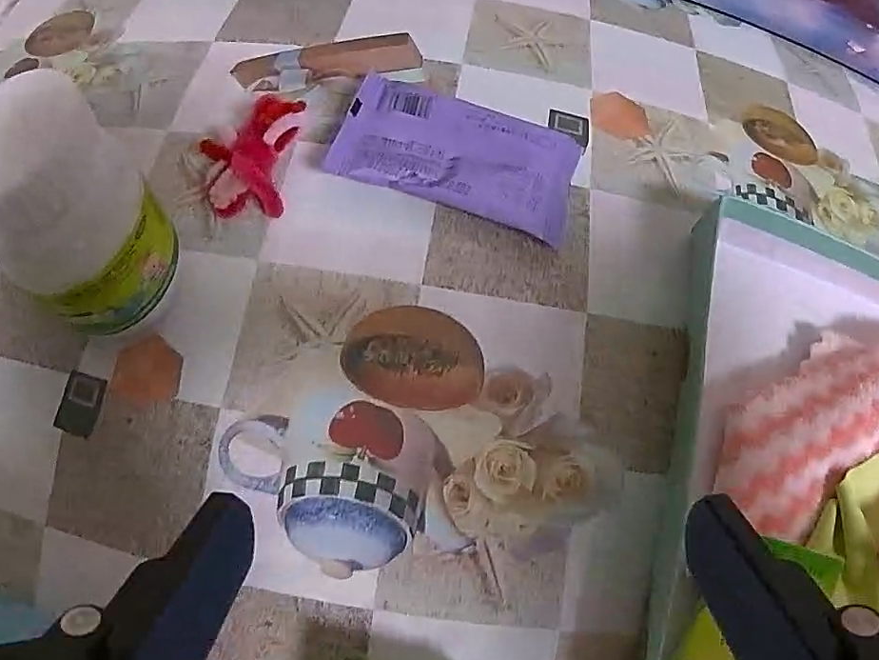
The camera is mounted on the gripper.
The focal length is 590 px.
Input: In a mirror-image copy of this photo, is the red hair clip to the left or right of the purple packet at (x=459, y=154)?
Output: Right
Input: If this photo were cut into a left photo and a right photo, which one, left or right, would the red hair clip mostly fit into?
Output: Left
